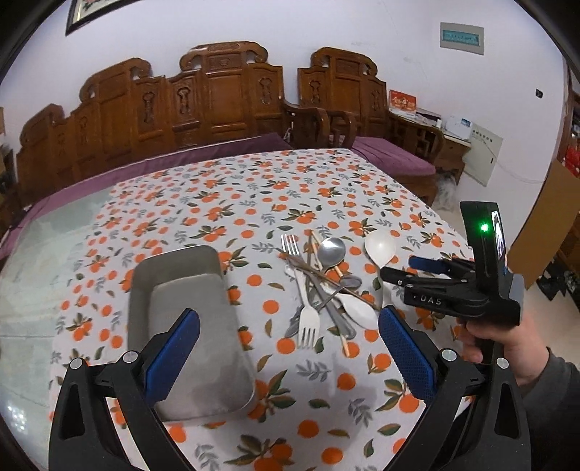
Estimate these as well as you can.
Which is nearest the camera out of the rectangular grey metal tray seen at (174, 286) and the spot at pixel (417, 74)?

rectangular grey metal tray seen at (174, 286)

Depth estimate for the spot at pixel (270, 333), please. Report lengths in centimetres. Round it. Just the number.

25

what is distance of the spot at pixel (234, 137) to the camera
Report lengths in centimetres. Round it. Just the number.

117

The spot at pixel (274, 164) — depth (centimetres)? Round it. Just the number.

62

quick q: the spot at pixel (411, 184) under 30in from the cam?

no

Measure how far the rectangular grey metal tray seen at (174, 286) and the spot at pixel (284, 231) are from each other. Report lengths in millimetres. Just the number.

205

